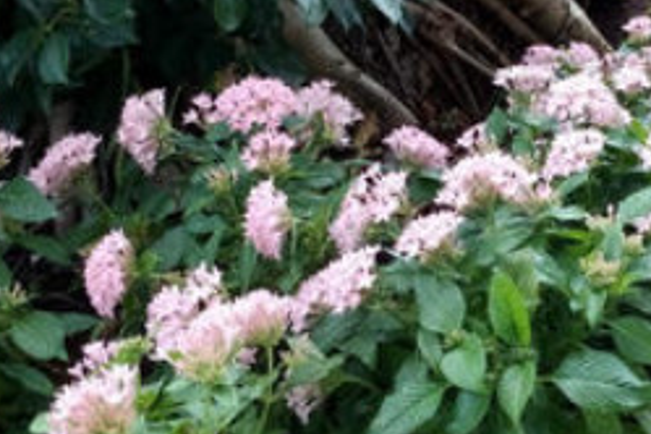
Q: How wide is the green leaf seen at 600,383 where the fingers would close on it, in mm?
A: I'd put it at 37 mm.
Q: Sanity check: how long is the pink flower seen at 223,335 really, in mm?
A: It's about 87 mm long.
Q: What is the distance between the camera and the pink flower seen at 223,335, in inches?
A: 52.7 in or so.
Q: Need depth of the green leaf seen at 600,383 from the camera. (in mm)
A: Estimated at 1430 mm.
